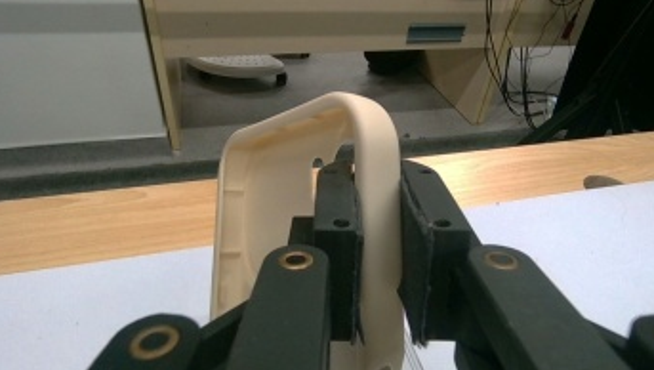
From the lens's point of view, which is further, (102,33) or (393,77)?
(393,77)

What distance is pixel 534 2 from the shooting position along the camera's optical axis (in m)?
1.40

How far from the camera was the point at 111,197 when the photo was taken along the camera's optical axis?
1.106 feet

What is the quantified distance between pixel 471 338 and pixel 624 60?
147.0 centimetres

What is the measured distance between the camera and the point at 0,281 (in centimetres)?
24.7

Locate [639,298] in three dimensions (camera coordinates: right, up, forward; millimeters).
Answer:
(206, -75, 269)

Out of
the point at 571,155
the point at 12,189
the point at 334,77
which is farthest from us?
the point at 334,77

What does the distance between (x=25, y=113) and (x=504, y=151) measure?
1.33m

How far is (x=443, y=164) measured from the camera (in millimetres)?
404

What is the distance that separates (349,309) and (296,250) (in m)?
0.02

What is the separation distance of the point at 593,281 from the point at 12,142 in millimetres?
1518

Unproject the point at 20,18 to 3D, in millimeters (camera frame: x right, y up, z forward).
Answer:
(-784, 426, 1044)

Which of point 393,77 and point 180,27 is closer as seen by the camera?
point 180,27

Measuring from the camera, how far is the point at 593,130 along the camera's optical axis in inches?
53.15

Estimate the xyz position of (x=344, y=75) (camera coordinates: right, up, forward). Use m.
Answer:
(0.081, 0.522, 1.950)

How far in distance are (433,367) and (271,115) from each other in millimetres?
1477

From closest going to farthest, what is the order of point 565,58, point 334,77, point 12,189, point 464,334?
point 464,334
point 12,189
point 565,58
point 334,77

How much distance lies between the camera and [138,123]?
4.328 ft

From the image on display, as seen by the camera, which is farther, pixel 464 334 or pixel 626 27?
pixel 626 27

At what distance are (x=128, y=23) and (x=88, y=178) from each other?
1.587 ft

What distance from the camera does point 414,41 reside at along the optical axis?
140.2 cm

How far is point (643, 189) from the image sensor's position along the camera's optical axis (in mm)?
362

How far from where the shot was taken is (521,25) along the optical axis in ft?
4.75
